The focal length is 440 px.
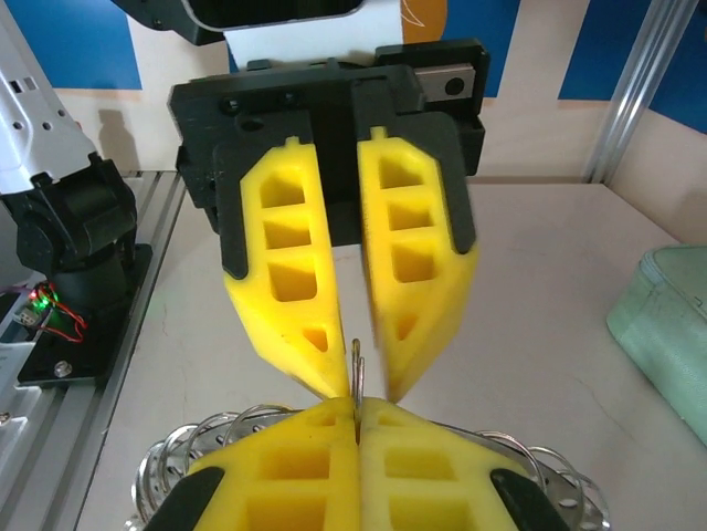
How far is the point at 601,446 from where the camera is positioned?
1.141 ft

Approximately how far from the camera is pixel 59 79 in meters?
0.58

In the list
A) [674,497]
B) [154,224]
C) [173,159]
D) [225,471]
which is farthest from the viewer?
[173,159]

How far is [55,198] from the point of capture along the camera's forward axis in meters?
0.32

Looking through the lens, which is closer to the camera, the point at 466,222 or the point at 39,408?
the point at 466,222

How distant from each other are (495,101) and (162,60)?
502 millimetres

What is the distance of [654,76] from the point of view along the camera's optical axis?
2.242ft

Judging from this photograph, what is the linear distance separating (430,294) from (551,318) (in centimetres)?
42.1

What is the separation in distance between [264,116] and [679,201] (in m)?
0.75

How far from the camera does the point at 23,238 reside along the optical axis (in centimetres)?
34.1

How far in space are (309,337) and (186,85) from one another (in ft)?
0.27

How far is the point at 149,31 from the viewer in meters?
0.56

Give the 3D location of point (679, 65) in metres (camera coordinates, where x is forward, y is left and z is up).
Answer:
(0.653, -0.499, 0.303)

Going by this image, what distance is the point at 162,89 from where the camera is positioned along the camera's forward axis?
0.61 m

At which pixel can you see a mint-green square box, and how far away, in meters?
(663, 321), 0.385 meters

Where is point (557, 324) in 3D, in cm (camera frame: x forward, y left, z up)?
(46.1, -22.0, -6.3)

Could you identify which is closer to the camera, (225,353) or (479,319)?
(225,353)

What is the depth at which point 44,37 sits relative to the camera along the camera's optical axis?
551 mm
